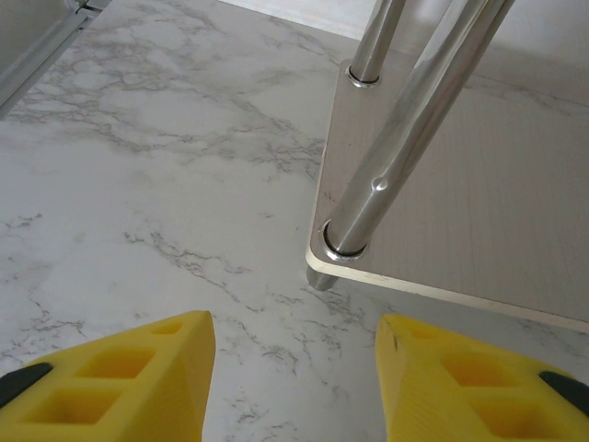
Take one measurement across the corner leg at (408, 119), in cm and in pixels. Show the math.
True size ≈ 1.8 cm
Edges: (392, 110), (434, 135)
Size in the image = √((434 - 392)² + (135 - 110)²) = 49 px
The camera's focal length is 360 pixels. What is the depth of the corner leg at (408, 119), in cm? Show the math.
Distance from the camera = focal length · true size / size in the image = 360 · 1.8 / 49 = 13.2 cm
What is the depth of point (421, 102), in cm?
12.0
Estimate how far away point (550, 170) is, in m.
0.285
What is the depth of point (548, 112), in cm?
32.3
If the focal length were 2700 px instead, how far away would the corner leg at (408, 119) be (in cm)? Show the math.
Distance from the camera = focal length · true size / size in the image = 2700 · 1.8 / 49 = 99.2 cm
